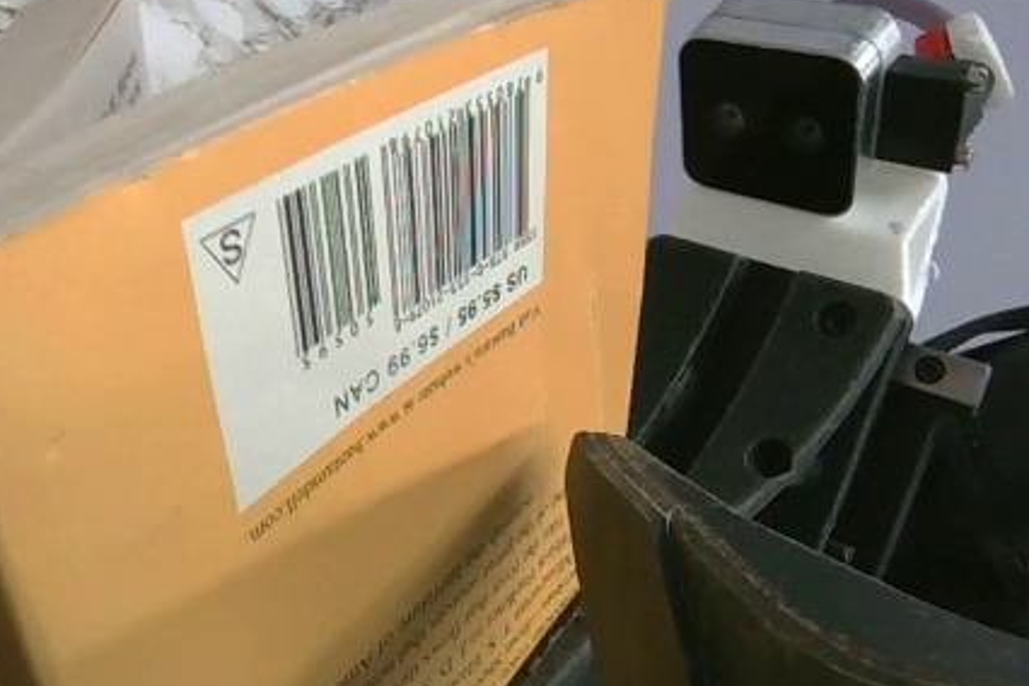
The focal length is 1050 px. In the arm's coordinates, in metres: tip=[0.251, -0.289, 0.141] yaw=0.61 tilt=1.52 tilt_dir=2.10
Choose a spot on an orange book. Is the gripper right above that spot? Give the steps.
Orange book: pixel (194, 346)
Going straight down, the gripper lands at: (314, 455)
Gap right in the image: about -0.051 m
Gap up in the image: about -0.019 m (measured parallel to the ground, though from here the point appears above the landing spot)
Image right, in the arm's axes = (cos(yaw), sin(yaw)) = (cos(0.61), sin(0.61)) = (0.820, 0.573)
Image up, in the arm's axes = (-sin(yaw), cos(yaw)) = (-0.573, 0.820)
Move = gap right * image right + gap up * image up = -0.051 * (0.820, 0.573) + (-0.019) * (-0.573, 0.820) = (-0.031, -0.045) m
New position = tip + move = (0.251, -0.289) + (-0.031, -0.045) = (0.220, -0.334) m
Length of the move = sqrt((-0.031)^2 + (-0.045)^2) = 0.055 m
Lined up (within 0.02 m)? 0.055 >= 0.02, so no
